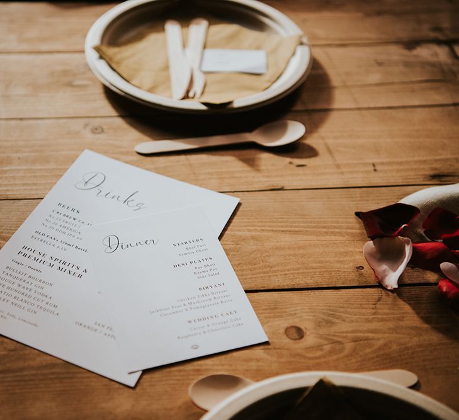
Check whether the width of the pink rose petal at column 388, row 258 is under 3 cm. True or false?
false
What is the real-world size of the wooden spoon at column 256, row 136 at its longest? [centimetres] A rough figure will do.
17
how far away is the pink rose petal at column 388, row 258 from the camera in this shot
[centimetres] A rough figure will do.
60
